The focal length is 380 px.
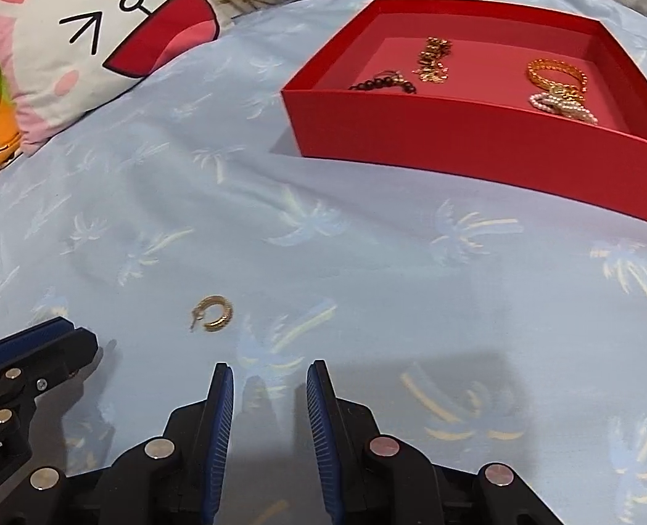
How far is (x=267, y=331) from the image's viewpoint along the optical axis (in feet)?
0.519

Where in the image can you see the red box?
(483,145)

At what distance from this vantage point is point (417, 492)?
0.209ft

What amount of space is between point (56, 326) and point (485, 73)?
1.178 ft

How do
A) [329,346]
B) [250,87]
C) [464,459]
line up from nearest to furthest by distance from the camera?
[464,459], [329,346], [250,87]

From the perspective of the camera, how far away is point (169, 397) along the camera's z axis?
0.470 feet

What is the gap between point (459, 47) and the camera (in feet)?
1.050

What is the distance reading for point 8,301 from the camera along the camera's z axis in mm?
205

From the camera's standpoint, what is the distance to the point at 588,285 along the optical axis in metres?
0.144

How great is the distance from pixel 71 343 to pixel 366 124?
0.186m

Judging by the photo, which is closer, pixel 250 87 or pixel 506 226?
pixel 506 226

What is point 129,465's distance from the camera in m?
0.063

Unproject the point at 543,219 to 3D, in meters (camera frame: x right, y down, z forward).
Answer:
(0.114, -0.023, 0.173)

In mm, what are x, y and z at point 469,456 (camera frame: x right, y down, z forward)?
(52, 64, 111)

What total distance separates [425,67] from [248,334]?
10.71 inches

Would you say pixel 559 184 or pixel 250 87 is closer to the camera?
pixel 559 184

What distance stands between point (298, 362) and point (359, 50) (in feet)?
0.916

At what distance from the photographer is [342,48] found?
27.3cm
